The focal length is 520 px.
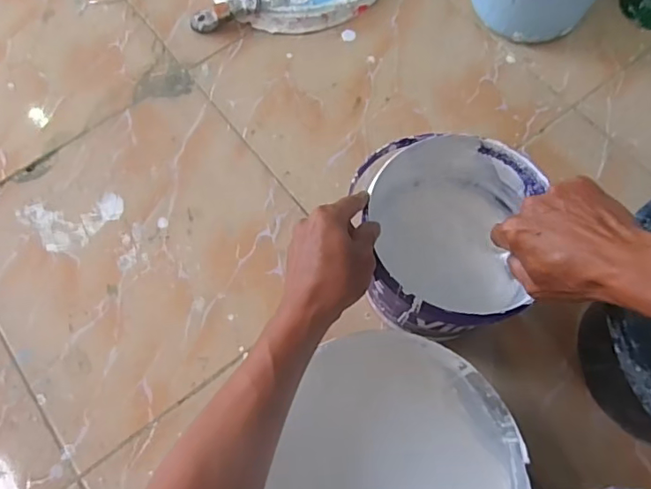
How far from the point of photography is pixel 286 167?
71.8cm

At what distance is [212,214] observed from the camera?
0.691m

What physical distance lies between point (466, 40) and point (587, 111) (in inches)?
8.03

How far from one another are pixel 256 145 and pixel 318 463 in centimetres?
43.2

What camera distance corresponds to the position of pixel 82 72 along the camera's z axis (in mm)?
767

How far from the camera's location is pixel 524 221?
1.337 ft

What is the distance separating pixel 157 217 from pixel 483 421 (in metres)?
0.472

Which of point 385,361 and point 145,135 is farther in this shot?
point 145,135

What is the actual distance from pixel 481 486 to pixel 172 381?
0.360 meters

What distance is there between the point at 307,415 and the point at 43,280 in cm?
40.1

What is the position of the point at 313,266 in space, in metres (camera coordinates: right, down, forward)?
(-0.011, 0.017, 0.399)

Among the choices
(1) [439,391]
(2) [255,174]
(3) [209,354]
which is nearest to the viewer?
(1) [439,391]

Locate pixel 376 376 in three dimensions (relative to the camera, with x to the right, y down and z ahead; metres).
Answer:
(0.049, 0.133, 0.523)

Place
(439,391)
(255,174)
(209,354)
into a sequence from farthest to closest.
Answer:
(255,174), (209,354), (439,391)

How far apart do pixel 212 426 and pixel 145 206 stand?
0.453 meters

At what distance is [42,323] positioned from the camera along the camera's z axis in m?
0.639

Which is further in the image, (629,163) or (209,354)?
(629,163)

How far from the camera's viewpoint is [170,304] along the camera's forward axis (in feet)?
2.130

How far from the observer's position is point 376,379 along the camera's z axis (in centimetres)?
52.2

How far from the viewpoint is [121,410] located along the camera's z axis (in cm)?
60.4

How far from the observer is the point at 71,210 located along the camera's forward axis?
27.13 inches

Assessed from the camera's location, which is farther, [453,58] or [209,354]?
[453,58]

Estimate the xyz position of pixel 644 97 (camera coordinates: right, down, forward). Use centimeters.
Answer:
(45.6, -21.1, 76.6)
